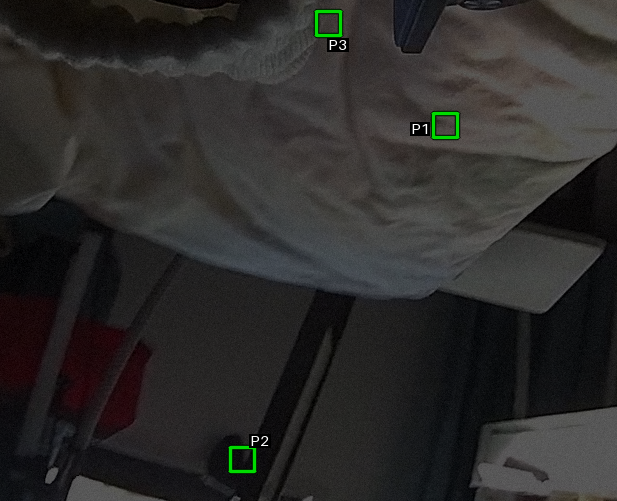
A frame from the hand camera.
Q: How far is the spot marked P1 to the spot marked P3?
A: 9.9 cm
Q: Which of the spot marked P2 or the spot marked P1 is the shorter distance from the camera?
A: the spot marked P1
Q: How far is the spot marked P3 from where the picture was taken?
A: 34.7 cm
